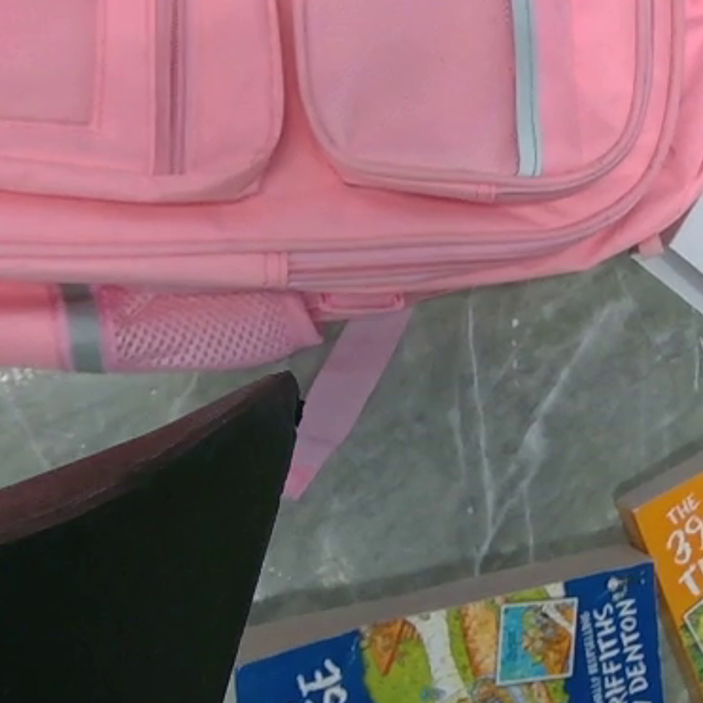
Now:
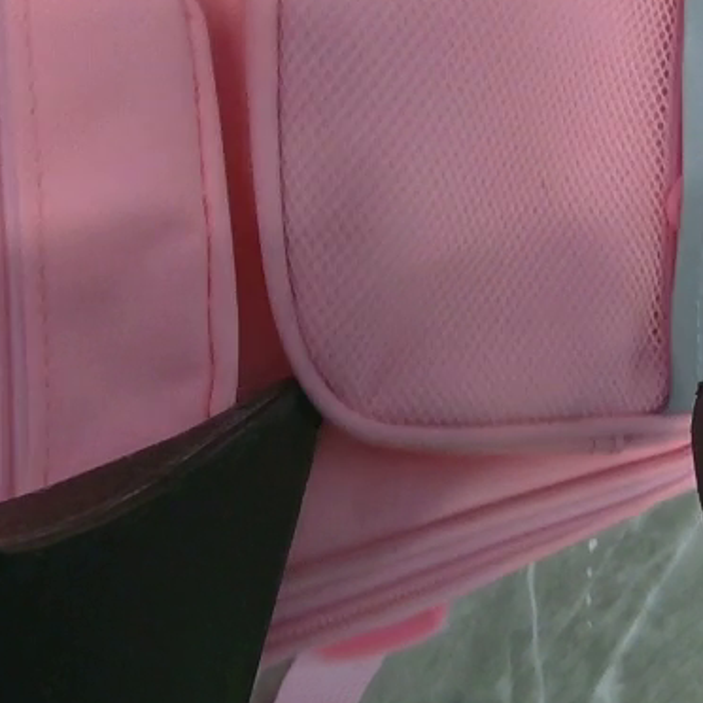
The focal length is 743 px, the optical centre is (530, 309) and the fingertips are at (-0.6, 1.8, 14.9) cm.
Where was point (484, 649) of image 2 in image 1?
[439, 382]
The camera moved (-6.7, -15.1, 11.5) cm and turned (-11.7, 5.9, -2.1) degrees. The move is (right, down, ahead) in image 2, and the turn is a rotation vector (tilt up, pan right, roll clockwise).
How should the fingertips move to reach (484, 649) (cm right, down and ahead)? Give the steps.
Match in image 1: (439, 382)
Lens distortion: small
Corrected for the turn = (439, 382) rotated by (11.7, -5.9, 2.1) degrees = (360, 225)
Disparity in y = 225 − 649 = -424 px
Pixels from centre = 225 − 309 = -84 px
Depth = (focal length × move down − pixels from centre × move ahead) / disparity = (743 × (-15.1) − (-84) × 11.5) / (-424) = (-11219.3 − (-966)) / (-424) = -10253.3 / (-424) = 24.2 cm
Right of the camera = (x − centre x) × depth / focal length = (484 − 530) × 24.2 / 743 = -1.5 cm
Down from the camera = (y − centre y) × depth / focal length = (649 − 309) × 24.2 / 743 = 11.1 cm
Offset = (right, down, depth) − fingertips = (-1.5, 11.1, 24.2) − (-0.6, 1.8, 14.9) = (-0.9, 9.3, 9.3) cm
Between the fingers? no
